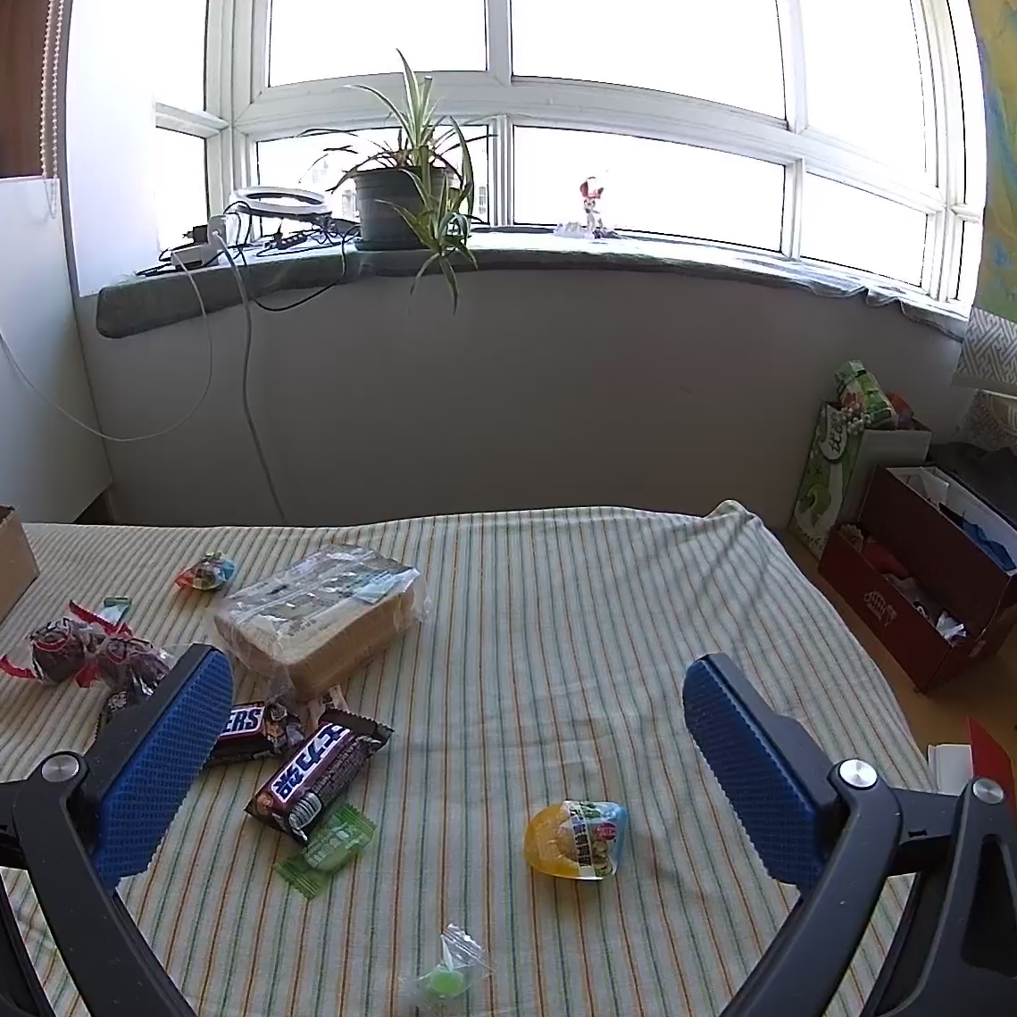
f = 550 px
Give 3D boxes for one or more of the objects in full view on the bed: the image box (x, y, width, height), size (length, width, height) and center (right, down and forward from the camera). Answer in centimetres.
- colorful candy wrapper: [524, 801, 104, 79], [4.2, 3.6, 1.7], [3.2, 14.3, 20.4] cm
- brown chocolate bar: [246, 708, 146, 136], [7.3, 3.6, 2.0], [-8.6, 12.5, 22.6] cm
- plastic wrapped bread package: [210, 545, 215, 157], [10.8, 7.5, 4.1], [-11.0, 6.6, 30.4] cm

